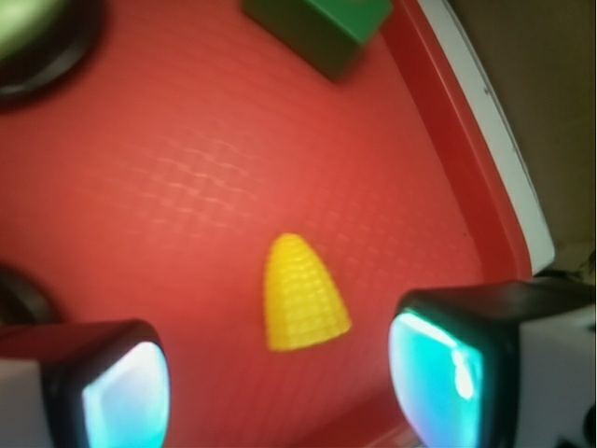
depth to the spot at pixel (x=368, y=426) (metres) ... 0.130
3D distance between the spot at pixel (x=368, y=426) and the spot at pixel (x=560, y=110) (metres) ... 0.185
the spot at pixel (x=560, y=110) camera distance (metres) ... 0.146
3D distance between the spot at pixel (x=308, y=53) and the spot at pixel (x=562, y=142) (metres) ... 0.144
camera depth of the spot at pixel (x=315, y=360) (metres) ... 0.136
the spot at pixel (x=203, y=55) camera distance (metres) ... 0.137
